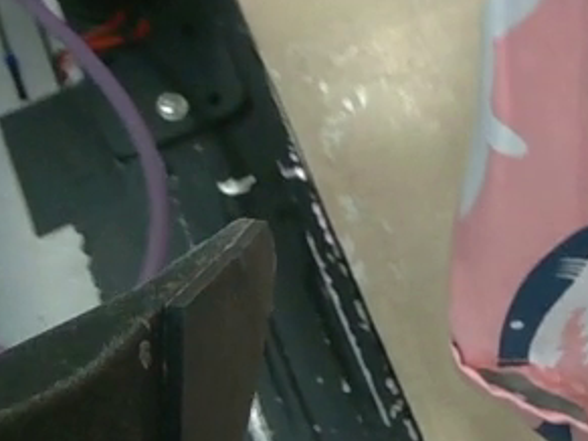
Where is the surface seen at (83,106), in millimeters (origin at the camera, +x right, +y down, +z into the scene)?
(-100, -57, 456)

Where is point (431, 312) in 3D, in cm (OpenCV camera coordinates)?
(6.4, 4.2, 40.6)

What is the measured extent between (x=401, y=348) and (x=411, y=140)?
0.10 metres

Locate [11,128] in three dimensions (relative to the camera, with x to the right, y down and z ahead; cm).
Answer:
(-13.5, -4.6, 46.1)

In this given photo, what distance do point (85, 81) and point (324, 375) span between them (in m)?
0.19

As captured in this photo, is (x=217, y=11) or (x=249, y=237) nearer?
(x=249, y=237)

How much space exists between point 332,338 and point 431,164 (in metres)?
0.09

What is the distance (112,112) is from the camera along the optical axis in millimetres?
452

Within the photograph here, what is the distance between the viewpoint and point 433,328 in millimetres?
405

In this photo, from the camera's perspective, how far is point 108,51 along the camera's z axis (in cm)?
45.6

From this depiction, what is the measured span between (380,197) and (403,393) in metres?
0.09

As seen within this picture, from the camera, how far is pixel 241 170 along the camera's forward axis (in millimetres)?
436

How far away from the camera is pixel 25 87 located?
464 millimetres

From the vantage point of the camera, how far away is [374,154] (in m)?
0.43

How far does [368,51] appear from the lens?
43.8 centimetres

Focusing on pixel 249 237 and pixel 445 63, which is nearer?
pixel 249 237

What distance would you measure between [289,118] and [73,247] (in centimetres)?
11.7

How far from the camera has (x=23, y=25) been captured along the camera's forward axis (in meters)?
0.47

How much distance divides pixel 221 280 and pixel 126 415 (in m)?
0.03

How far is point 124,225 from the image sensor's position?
1.438 feet
